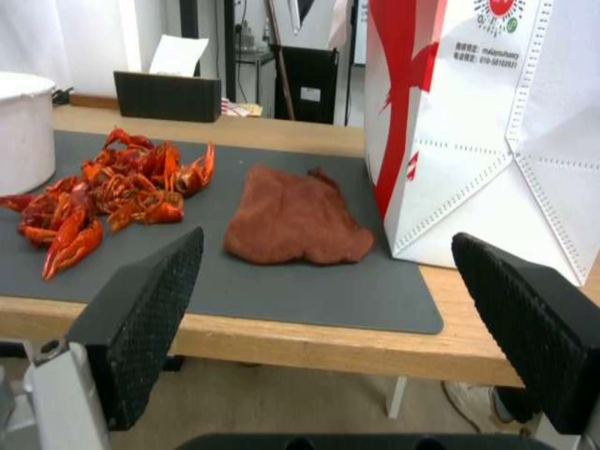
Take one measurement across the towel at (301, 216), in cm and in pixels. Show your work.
Real size ≈ 14.9 cm
Opposite edges: (235, 212), (357, 221)
Size in the image = sqrt((357 - 235)^2 + (221 - 212)^2) = 122 px
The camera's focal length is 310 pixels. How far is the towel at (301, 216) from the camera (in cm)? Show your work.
Distance = focal length * real size / size in the image = 310 * 14.9 / 122 = 37.9 cm
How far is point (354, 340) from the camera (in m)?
0.237
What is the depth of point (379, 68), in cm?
37.9
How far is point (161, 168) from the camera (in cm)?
41.3
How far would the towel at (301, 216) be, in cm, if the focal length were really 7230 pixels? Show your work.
Distance = focal length * real size / size in the image = 7230 * 14.9 / 122 = 883.0 cm
